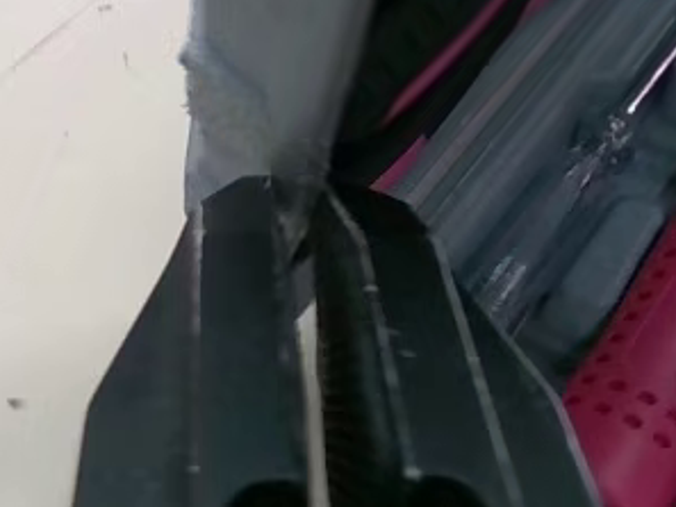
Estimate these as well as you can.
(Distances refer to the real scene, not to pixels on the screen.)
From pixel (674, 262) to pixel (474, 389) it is nine centimetres.
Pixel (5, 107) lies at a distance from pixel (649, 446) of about twenty centimetres.
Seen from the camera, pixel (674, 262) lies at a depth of fifteen centimetres.
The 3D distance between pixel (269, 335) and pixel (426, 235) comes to two centimetres.
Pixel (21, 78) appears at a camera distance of twenty-six centimetres.
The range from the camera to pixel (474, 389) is seven centimetres.
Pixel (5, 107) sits twenty-six centimetres from the camera.
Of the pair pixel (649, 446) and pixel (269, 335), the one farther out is pixel (649, 446).
